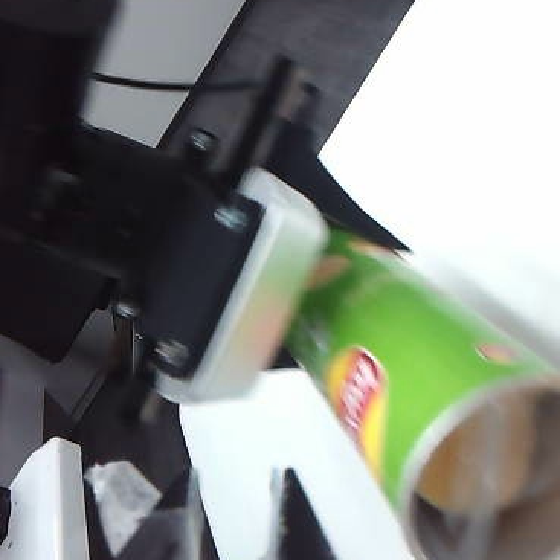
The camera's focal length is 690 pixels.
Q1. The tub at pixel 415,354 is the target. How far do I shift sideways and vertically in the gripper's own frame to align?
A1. You'd move 43 millimeters to the right and 70 millimeters down.

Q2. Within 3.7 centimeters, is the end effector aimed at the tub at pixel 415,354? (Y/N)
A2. N

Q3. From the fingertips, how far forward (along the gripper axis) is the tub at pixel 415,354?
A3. Still 99 millimeters.

